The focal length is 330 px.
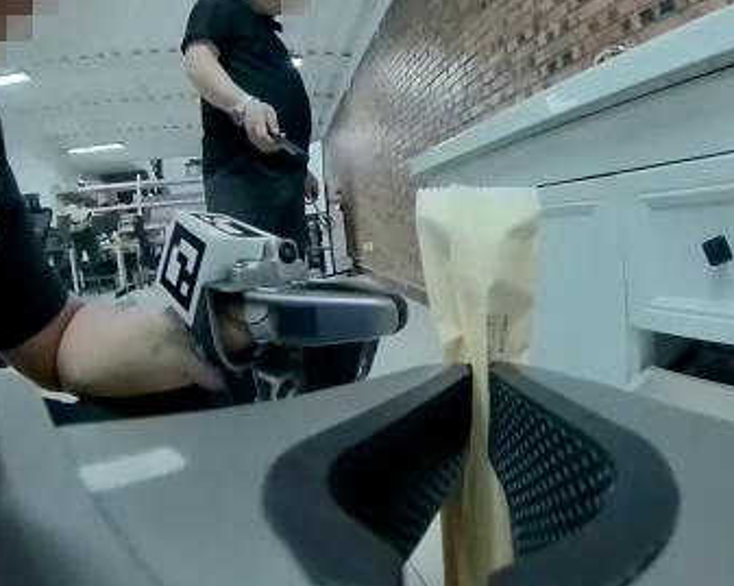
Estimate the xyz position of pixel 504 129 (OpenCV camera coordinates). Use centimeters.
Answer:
(22.7, -28.0, 48.4)

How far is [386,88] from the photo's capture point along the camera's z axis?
7.925 ft

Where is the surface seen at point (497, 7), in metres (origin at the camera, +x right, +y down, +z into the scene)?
(0.460, -1.157, 0.940)

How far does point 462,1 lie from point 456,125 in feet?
2.14

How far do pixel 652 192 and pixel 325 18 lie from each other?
356.0 centimetres

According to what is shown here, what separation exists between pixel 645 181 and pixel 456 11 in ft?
5.19

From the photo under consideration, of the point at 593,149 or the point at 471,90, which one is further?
the point at 471,90

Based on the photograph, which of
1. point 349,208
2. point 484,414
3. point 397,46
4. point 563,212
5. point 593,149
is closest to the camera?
point 484,414

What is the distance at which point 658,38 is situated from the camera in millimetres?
180

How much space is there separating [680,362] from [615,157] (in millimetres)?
378

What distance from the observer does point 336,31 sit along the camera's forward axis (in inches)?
111.81

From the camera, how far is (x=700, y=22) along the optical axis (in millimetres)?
131

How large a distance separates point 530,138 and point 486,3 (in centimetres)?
112.0

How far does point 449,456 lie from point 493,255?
0.07 meters

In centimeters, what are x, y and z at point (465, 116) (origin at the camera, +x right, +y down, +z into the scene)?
(44.5, -85.9, 140.3)

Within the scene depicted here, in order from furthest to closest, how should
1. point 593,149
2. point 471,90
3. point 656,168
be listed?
point 471,90 → point 593,149 → point 656,168

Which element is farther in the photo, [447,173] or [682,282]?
[447,173]

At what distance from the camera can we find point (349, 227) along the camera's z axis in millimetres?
4249

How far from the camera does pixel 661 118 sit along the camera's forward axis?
0.783ft

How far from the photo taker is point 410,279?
2.73 m

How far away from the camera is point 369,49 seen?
2711 mm

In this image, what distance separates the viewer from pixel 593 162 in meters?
0.36

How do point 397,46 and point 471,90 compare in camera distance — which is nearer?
point 471,90
